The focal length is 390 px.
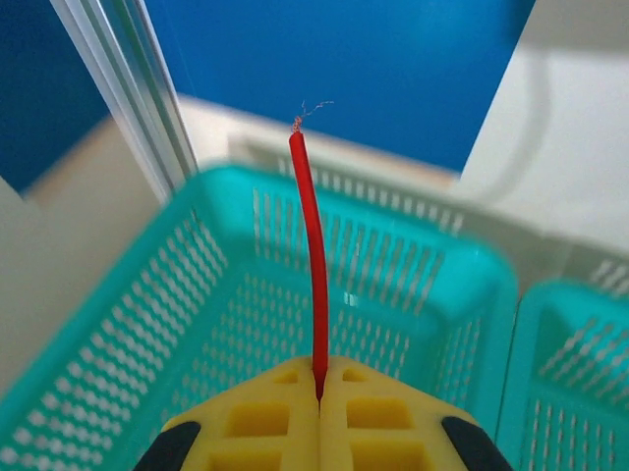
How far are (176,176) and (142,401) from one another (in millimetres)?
217

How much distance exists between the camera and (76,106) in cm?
29.3

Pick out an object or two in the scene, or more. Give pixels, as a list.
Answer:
- red cable [316,265]

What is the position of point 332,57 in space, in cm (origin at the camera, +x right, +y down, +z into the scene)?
(1.1, -11.6, 25.2)

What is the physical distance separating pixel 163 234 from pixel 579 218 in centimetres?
30.4

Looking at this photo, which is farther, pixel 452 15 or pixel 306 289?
pixel 306 289

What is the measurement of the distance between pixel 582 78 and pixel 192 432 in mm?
243

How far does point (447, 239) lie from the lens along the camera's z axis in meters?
0.280

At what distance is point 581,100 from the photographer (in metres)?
0.211

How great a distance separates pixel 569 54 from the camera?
19.6 centimetres

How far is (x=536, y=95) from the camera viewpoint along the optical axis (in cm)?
21.9

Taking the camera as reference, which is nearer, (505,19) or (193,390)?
(505,19)

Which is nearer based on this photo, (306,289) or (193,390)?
(193,390)

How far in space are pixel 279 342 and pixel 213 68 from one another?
0.234 meters

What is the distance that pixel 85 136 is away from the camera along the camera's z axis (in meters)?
0.309

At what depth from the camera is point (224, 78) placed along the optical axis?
0.997 ft

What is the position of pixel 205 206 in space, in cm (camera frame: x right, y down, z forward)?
(-9.2, -2.4, 32.7)

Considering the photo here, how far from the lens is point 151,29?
0.291 meters
